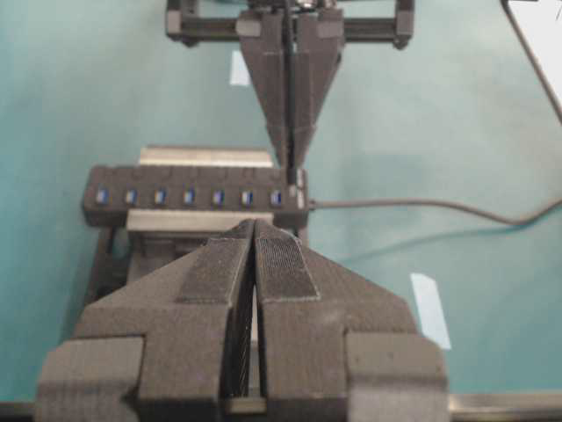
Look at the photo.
- more distant: point (519, 303) or point (190, 51): point (190, 51)
- point (399, 166) to point (517, 272) dist: 133 mm
- point (353, 229) distance from viewpoint: 447 mm
